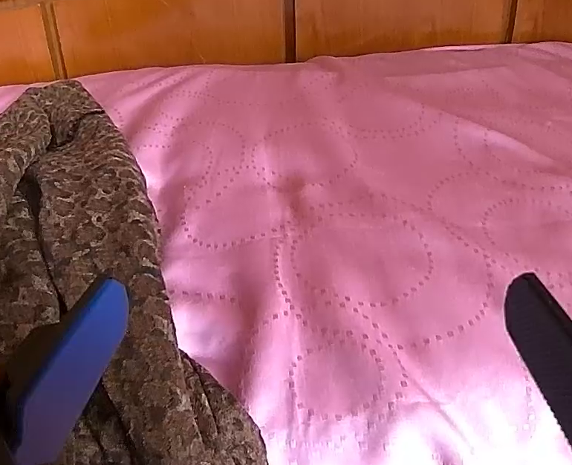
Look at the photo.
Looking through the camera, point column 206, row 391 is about 22.0 cm away.
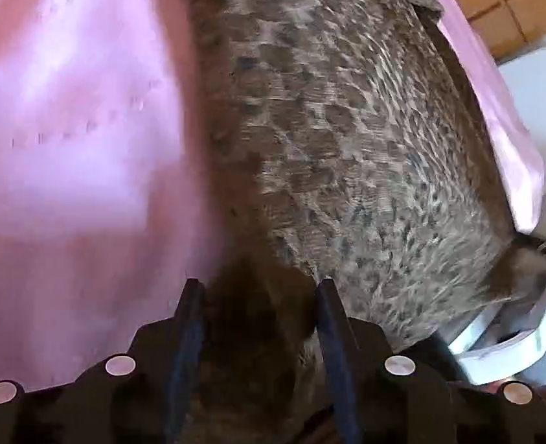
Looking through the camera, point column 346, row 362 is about 8.8 cm away.
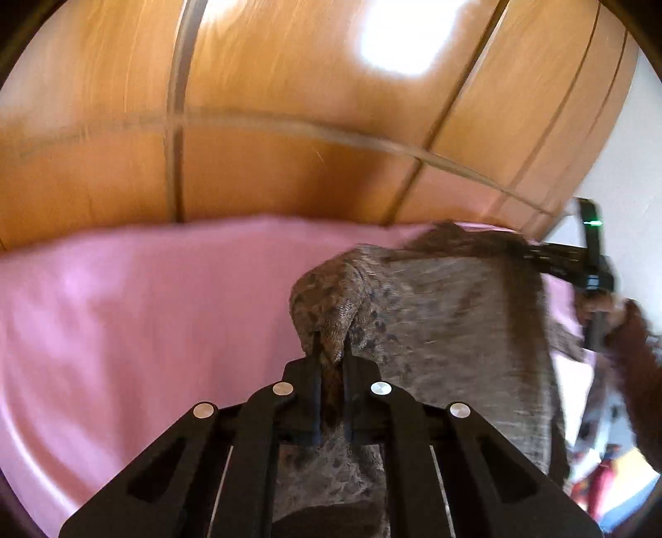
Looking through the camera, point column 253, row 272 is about 26.8 cm away.
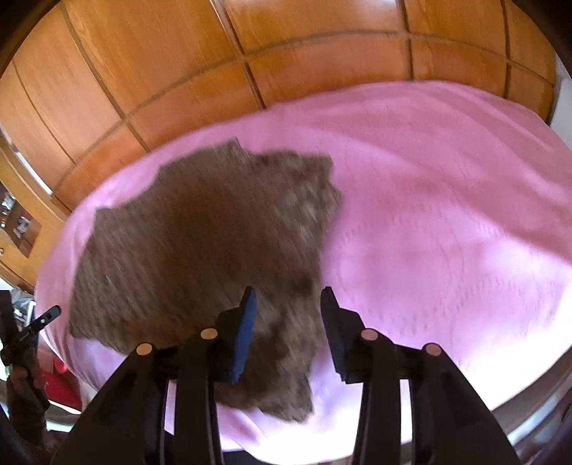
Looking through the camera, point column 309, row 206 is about 19.2 cm away.
